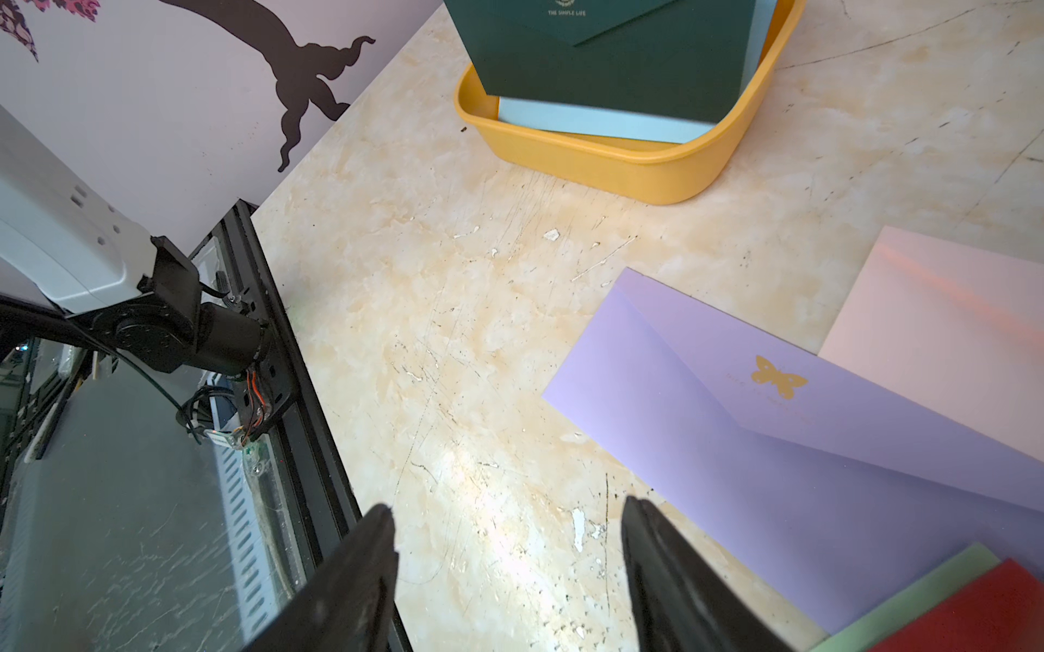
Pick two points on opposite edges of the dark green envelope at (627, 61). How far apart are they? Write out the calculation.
Real size ≈ 20.7 cm
Opposite edges: (472, 61), (744, 61)
Size in pixels = 744 - 472 = 272 px
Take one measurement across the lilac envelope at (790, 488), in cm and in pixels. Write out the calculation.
Real size ≈ 11.1 cm
Opposite edges: (752, 570), (846, 371)
Size in pixels = √((846 - 752)² + (570 - 371)²) = 220 px
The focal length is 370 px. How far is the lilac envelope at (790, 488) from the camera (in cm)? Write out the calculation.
Distance from the camera = focal length · real size / size in pixels = 370 · 11.1 / 220 = 18.7 cm
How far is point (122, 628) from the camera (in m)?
0.353
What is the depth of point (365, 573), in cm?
7.9
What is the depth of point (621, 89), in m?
0.274
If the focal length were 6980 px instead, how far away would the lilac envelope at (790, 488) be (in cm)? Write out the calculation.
Distance from the camera = focal length · real size / size in pixels = 6980 · 11.1 / 220 = 352.2 cm
